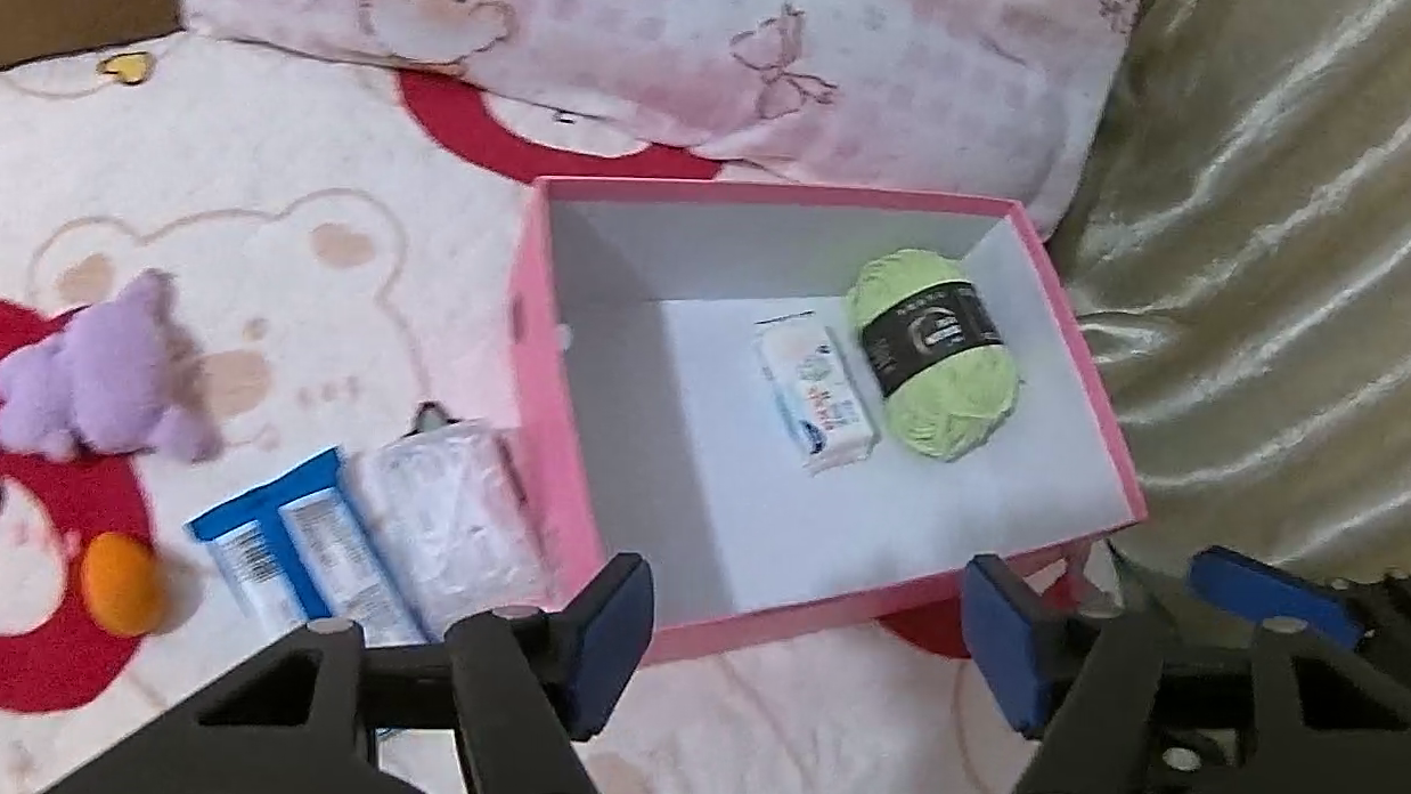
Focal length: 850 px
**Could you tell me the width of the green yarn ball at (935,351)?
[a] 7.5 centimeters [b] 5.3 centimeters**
[a] 7.5 centimeters

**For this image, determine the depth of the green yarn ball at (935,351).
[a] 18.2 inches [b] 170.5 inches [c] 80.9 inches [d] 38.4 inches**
[a] 18.2 inches

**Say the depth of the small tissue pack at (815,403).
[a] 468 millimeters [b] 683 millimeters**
[a] 468 millimeters

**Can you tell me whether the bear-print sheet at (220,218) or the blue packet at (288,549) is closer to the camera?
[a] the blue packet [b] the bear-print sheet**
[a] the blue packet

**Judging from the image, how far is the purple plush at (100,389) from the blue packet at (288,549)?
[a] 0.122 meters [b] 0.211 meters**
[a] 0.122 meters

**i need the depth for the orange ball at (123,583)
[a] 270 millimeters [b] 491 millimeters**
[a] 270 millimeters

